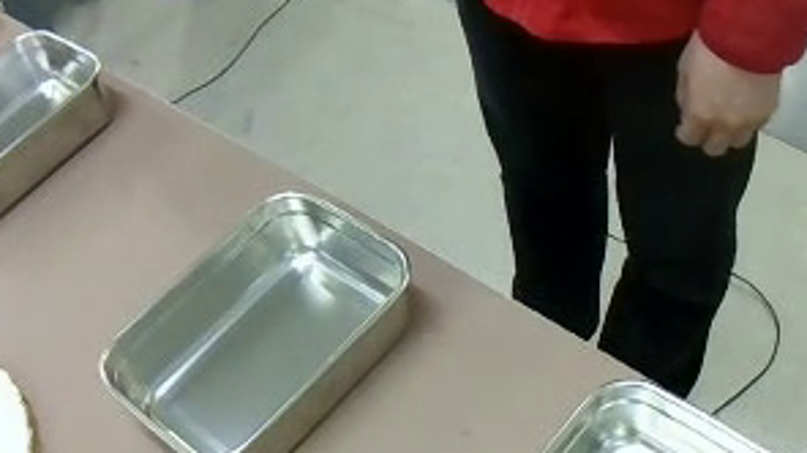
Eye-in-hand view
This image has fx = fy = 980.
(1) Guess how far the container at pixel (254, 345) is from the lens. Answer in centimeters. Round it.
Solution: From where the picture was taken, the container at pixel (254, 345) is about 65cm away.
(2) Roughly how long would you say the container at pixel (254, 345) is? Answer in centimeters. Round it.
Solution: Based on the photo, the length of the container at pixel (254, 345) is estimated at 19cm.
